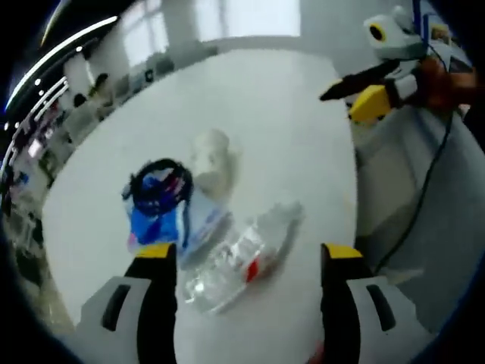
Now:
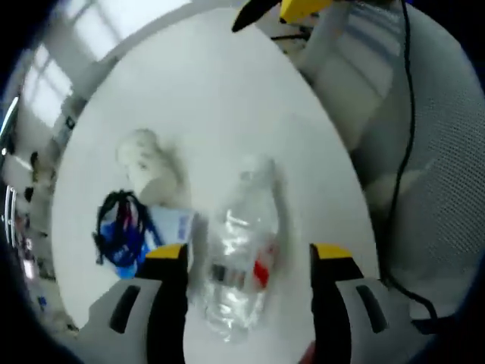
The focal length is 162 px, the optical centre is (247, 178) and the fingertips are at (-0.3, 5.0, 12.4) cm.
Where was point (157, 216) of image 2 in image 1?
[195, 197]
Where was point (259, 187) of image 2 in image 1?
[281, 220]
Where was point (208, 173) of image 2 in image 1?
[252, 190]
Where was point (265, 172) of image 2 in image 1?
[291, 210]
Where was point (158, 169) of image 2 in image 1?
[220, 167]
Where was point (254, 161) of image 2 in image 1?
[288, 200]
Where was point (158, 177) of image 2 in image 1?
[218, 173]
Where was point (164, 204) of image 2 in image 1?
[206, 192]
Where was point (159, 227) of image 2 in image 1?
[193, 206]
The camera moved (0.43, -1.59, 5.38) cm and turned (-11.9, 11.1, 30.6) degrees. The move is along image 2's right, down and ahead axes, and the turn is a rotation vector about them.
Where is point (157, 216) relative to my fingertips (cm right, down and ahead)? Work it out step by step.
Match in image 1: (195, 197)
Lens distortion: too large to triangulate
Estimated depth: about 17.7 cm
Right of the camera: about -11.4 cm
Down from the camera: about 4.8 cm
Offset = (right, down, depth) - fingertips = (-11.4, 4.8, 17.7) - (-0.3, 5.0, 12.4) = (-11.1, -0.2, 5.3) cm
If I closed now, would that point be between the fingertips? no
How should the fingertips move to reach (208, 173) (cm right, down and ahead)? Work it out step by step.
Match in image 1: (252, 190)
Lens distortion: too large to triangulate
Estimated depth: about 19.2 cm
Right of the camera: about -4.8 cm
Down from the camera: about -0.7 cm
Offset = (right, down, depth) - fingertips = (-4.8, -0.7, 19.2) - (-0.3, 5.0, 12.4) = (-4.5, -5.7, 6.8) cm
If I closed now, would that point be between the fingertips? no
